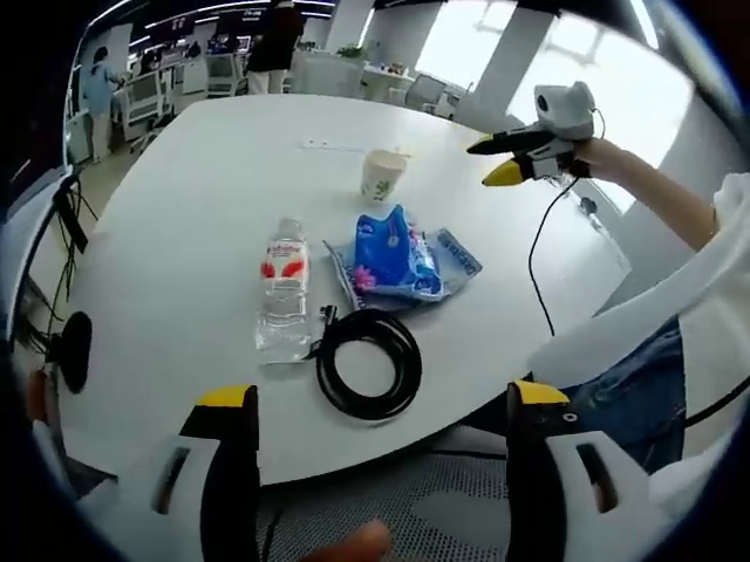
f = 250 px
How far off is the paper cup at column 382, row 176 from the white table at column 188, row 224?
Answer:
approx 31.1 cm
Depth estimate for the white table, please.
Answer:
Maybe 27.6 cm.
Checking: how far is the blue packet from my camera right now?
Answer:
Approximately 30.0 cm.
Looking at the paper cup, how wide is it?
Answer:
Approximately 5.8 cm.
